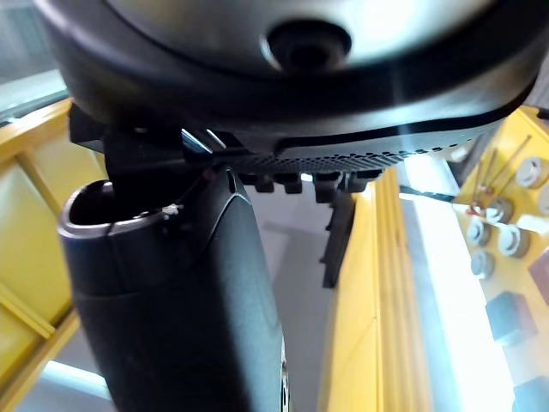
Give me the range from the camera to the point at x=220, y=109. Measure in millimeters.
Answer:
Somewhere near 52 millimeters.
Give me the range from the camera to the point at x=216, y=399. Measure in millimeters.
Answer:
Somewhere near 66 millimeters.
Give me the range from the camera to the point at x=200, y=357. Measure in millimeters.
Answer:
Somewhere near 61 millimeters.
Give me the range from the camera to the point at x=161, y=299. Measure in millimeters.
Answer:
Somewhere near 54 millimeters.
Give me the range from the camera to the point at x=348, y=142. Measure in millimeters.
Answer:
Somewhere near 62 millimeters.
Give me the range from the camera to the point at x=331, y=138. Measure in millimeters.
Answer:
Somewhere near 62 millimeters.
